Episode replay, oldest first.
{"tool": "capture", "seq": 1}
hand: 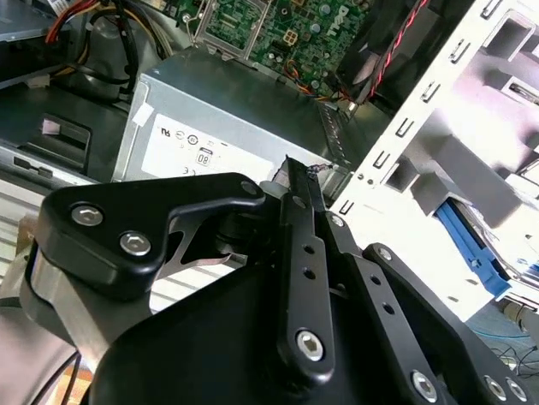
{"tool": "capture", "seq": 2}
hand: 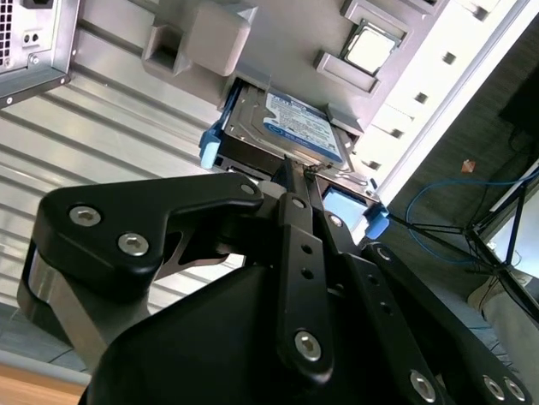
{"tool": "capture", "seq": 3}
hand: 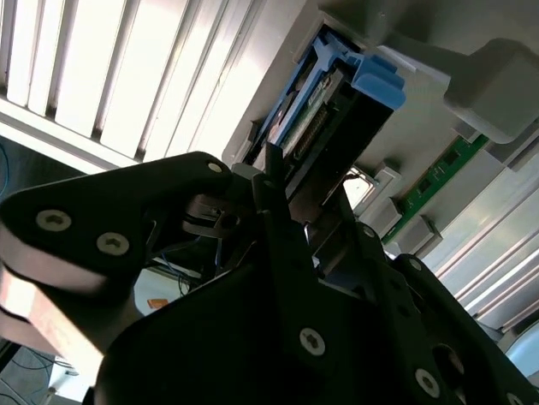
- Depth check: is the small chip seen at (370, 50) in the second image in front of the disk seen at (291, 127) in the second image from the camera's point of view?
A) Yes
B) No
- B
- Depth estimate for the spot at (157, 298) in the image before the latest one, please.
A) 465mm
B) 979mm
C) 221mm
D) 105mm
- A
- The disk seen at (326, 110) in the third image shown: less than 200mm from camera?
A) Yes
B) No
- A
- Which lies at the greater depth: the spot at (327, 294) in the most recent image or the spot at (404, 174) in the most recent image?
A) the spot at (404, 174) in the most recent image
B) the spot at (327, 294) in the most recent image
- A
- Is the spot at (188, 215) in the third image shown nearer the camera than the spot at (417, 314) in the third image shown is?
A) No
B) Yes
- A
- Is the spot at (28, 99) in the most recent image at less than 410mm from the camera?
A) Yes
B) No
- A
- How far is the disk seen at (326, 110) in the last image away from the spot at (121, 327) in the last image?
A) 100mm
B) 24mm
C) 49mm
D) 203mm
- A
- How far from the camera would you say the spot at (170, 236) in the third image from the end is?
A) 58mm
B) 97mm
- B
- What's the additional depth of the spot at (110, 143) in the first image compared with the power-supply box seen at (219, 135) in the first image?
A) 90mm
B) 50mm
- A
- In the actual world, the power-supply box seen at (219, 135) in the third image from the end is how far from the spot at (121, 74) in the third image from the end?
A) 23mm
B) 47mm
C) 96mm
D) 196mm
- D
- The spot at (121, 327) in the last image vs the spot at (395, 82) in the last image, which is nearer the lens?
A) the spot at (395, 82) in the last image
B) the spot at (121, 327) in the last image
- B
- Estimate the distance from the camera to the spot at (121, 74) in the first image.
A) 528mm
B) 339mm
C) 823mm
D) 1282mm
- B
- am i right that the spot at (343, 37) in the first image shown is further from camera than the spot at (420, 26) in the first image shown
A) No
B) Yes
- B
